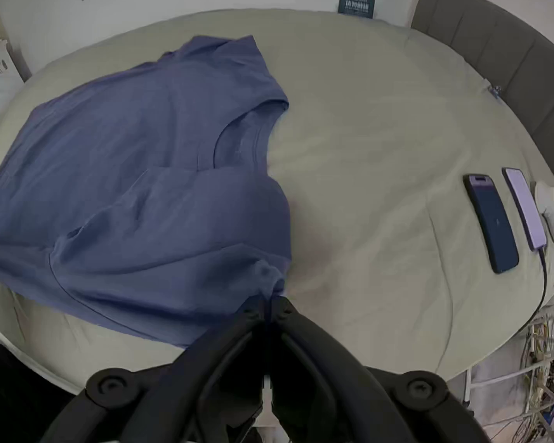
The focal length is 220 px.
Report the depth value at pixel (422,350).
=> ~6.3 in
Tell me which of pixel (348,228) and pixel (249,9) is more distant from the lens.
=> Pixel (249,9)
Please determine how far apart pixel (136,83) and pixel (422,350) are.
=> ~22.4 in
how far behind pixel (193,151), depth-wise, is pixel (136,83)?
=> ~2.3 in
Estimate, in the real 3D scene, the distance from pixel (193,151) to pixel (348,228).
=> ~7.6 in
Roughly how far is pixel (249,9) from pixel (213,167) in the actual scene?
=> ~36.0 in
Which is the closer of the two, pixel (213,167) or pixel (116,322)?
=> Pixel (116,322)
